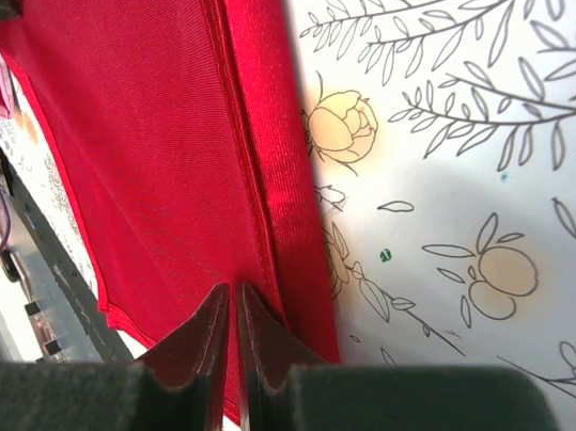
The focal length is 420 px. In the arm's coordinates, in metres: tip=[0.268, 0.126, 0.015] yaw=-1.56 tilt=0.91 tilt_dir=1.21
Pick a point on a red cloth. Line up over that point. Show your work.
Red cloth: pixel (168, 111)
Spot straight below the gripper: (240, 289)
Error right in the image ~ -0.038 m
Error up in the image ~ 0.055 m
Image right, in the arm's axes = (cos(yaw), sin(yaw)) = (cos(-1.56), sin(-1.56)) = (0.011, -1.000)
Image up, in the arm's axes = (-sin(yaw), cos(yaw)) = (1.000, 0.011)
Move = error right * image right + error up * image up = -0.038 * (0.011, -1.000) + 0.055 * (1.000, 0.011) = (0.055, 0.039) m
Goal = tip + move = (0.268, 0.126) + (0.055, 0.039) = (0.323, 0.165) m
Distance to move = sqrt(0.055**2 + 0.039**2) = 0.067 m
Lined up before the move (within 0.02 m)? 0.067 >= 0.02, so no
